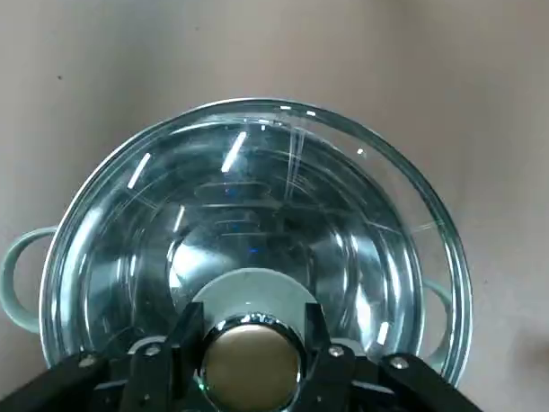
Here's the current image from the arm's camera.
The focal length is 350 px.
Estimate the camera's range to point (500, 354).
37.2 cm
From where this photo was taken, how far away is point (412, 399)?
8.9 cm
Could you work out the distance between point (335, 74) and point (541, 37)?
22.9 cm
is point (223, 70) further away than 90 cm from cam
no
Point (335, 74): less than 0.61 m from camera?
yes
